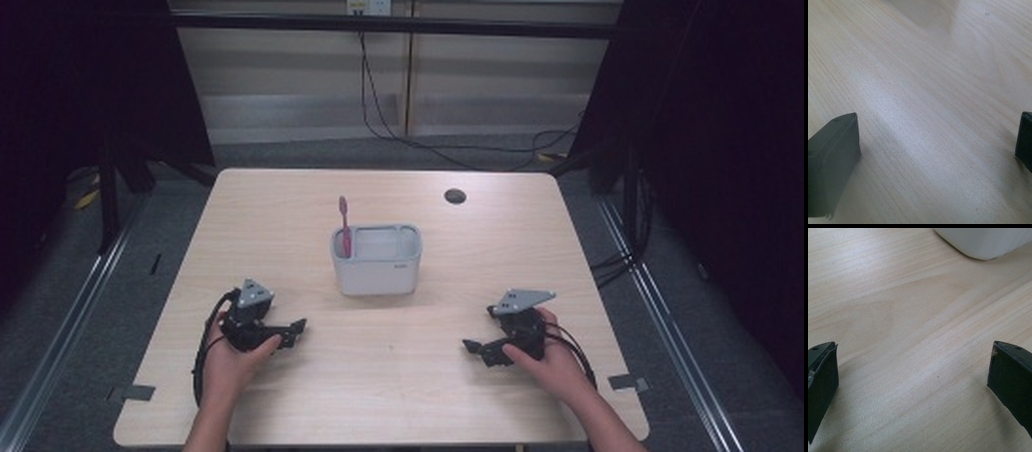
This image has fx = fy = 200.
**How far apart are the bin at (995, 239) and the point at (1007, 288) in real space, point to point in m? Just the number.**
0.034

**How far apart are the point at (913, 316) and the point at (956, 440) in real space, point to point in m? Just the number.**
0.072

**How far apart are the point at (846, 243) and the point at (868, 321) in real space, point to point in m? Just the number.**
0.080

**How far apart are the point at (877, 424) and the point at (957, 403) in real space, point to point in m? Just the number.**
0.041

**What is the distance between the camera and the bin at (995, 239) in m? Just the number.**
0.144

**What's the depth to the point at (957, 403) in m? Just the number.**
0.104

**Find out if the point at (877, 424) is farther than 0.04 m from the camera
Yes or no?**
Yes

**Find the distance between the point at (868, 321) and the camera. I need it in m. Just the number.**
0.121

